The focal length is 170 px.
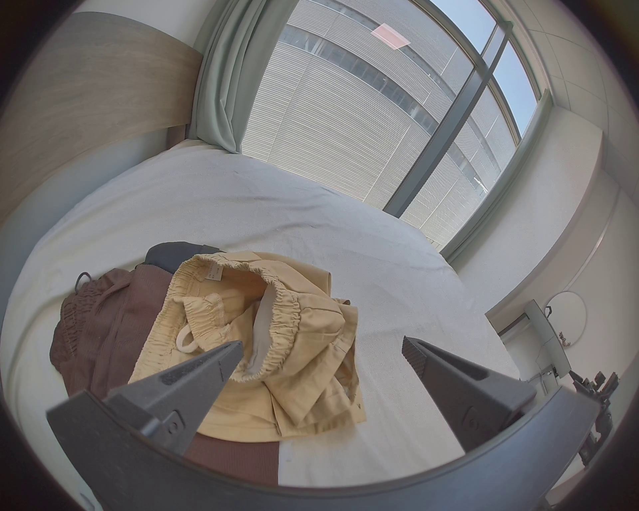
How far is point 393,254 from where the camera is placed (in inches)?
28.82

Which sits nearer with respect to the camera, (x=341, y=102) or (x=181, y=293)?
(x=181, y=293)

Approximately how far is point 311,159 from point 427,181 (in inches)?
38.20

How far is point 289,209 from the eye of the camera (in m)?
0.585

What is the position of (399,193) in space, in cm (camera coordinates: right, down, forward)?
(68.8, -53.7, 135.7)

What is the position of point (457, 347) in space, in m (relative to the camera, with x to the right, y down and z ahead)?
(0.465, 0.307, 0.437)

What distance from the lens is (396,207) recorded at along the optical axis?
4.532 feet

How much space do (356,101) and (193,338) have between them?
4.353 feet

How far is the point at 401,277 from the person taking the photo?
60.5cm

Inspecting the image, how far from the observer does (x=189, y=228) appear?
0.314 m

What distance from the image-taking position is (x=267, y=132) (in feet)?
2.919

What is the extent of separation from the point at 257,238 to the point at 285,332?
0.305 meters

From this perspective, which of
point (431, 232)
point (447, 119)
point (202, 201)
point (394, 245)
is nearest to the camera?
point (202, 201)

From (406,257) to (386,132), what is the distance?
92.0cm

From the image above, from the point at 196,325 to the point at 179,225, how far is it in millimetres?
273

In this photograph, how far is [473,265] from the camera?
1.545 metres

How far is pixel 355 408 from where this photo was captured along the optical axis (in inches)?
7.25

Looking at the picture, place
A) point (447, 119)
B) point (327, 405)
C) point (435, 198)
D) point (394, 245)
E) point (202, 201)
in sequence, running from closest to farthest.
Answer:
point (327, 405) < point (202, 201) < point (394, 245) < point (447, 119) < point (435, 198)

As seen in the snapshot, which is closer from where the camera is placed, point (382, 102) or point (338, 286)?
point (338, 286)

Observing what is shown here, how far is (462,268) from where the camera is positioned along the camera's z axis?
1.665 metres

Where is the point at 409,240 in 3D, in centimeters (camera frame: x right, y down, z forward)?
(59.2, -10.0, 104.6)

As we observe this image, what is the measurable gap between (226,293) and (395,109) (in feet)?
4.690

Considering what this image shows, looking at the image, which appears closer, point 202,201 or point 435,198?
point 202,201
